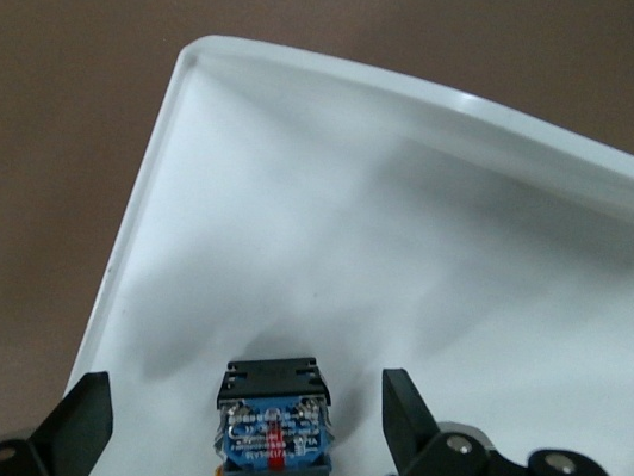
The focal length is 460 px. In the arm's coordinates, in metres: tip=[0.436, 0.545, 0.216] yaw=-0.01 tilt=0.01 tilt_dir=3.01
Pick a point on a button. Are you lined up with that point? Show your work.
Button: pixel (271, 424)
Where the gripper would land: (246, 377)
Offset right in the image: about 0.009 m
Offset up in the image: about -0.009 m
Image right, in the arm's axes = (cos(yaw), sin(yaw)) = (cos(-0.01), sin(-0.01)) = (1.000, -0.010)
Image up, in the arm's axes = (-sin(yaw), cos(yaw)) = (0.010, 1.000)
Move = offset right * image right + offset up * image up = 0.009 * (1.000, -0.010) + (-0.009) * (0.010, 1.000) = (0.009, -0.009) m
Goal = tip + move = (0.436, 0.545) + (0.009, -0.009) = (0.445, 0.536) m
Distance to move = sqrt(0.009^2 + (-0.009)^2) = 0.013 m
Lined up (within 0.02 m)? 0.013 < 0.02, so yes
